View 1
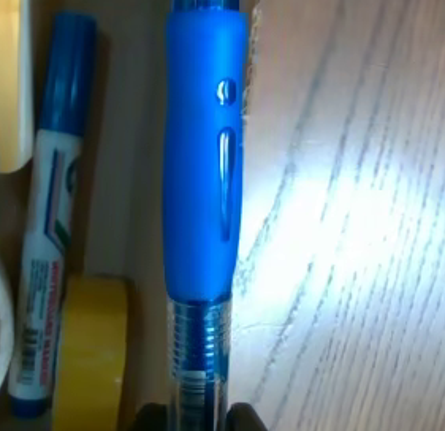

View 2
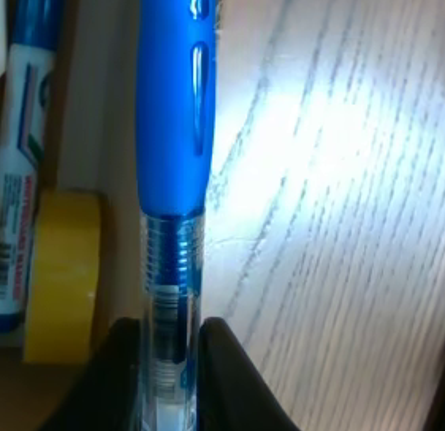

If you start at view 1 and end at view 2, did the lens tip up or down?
Down
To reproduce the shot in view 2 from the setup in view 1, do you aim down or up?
Down
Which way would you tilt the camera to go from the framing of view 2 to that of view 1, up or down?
Up
